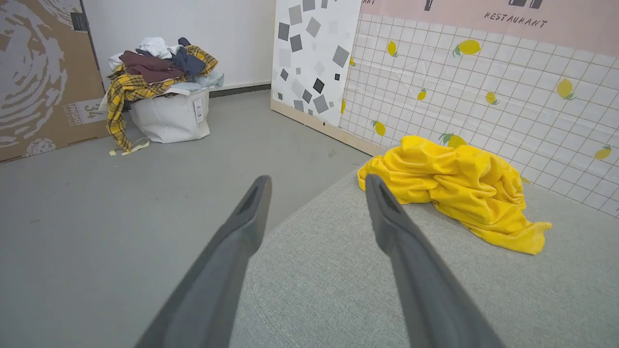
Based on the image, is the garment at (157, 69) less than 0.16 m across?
yes
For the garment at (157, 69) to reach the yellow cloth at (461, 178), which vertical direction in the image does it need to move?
down
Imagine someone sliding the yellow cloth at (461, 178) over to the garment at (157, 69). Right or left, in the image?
left
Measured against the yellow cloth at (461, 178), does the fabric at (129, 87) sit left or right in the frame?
left
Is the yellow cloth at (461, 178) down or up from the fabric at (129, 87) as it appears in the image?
down
